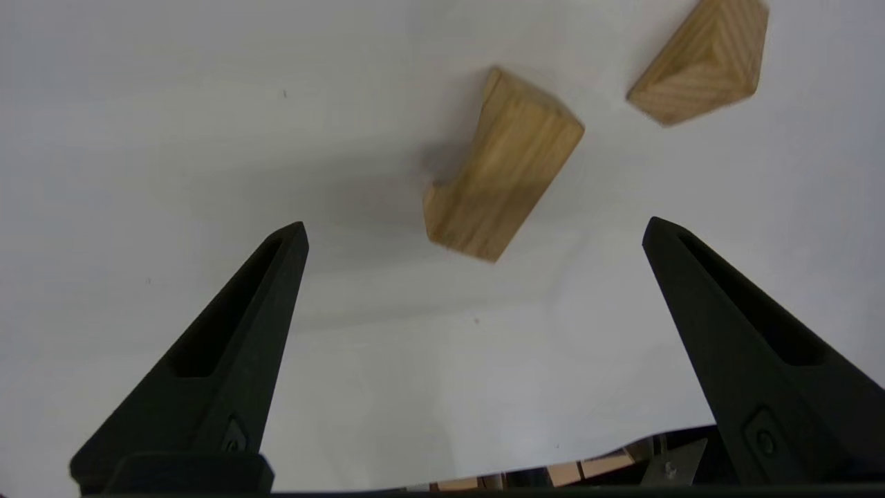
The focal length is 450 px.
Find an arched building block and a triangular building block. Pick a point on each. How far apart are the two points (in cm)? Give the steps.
Arched building block: at (498, 169), depth ≈ 14.6 cm
Triangular building block: at (700, 63), depth ≈ 14.3 cm
Offset across the image ≈ 7.3 cm
Depth offset = 14.6 - 14.3 = 0.3 cm
Straight-line distance = sqrt(offset across the image^2 + depth offset^2) = sqrt(7.3^2 + 0.3^2) = 7.3 cm
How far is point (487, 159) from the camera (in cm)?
14.4
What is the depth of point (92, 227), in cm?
17.5
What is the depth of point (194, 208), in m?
0.175
